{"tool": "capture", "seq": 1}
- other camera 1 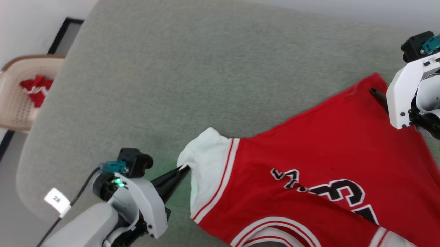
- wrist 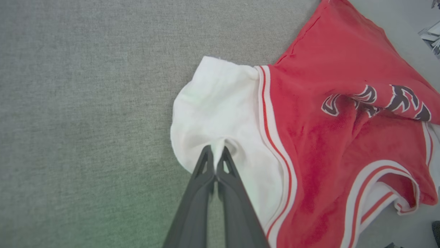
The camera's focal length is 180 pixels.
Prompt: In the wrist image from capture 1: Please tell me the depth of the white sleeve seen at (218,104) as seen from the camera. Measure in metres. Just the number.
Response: 0.143

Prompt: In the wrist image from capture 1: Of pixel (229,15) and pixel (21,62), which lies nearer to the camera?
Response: pixel (21,62)

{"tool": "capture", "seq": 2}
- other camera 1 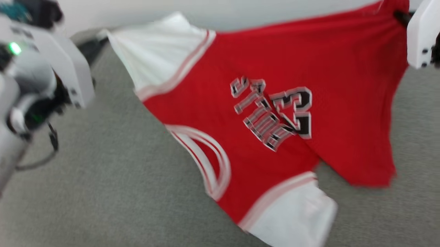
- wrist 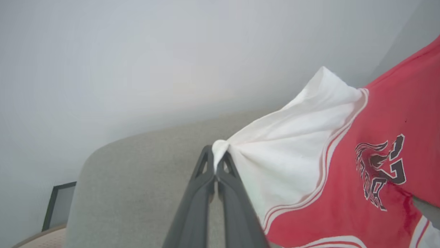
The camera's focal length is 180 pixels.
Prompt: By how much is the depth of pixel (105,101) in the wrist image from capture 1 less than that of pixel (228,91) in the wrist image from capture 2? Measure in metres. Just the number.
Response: 0.412

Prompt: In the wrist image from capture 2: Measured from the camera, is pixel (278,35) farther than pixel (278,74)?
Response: No.

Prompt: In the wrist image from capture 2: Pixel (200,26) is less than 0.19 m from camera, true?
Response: No.

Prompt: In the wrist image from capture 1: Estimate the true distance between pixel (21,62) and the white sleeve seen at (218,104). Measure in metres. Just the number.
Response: 0.147

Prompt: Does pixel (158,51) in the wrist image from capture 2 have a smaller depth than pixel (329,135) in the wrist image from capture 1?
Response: No.

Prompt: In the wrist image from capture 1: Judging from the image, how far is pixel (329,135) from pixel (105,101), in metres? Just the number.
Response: 0.199

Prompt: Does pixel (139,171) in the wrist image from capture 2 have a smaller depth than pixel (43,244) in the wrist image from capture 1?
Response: No.

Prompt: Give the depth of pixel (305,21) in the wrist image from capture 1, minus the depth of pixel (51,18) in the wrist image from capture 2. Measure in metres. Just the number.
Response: -0.098

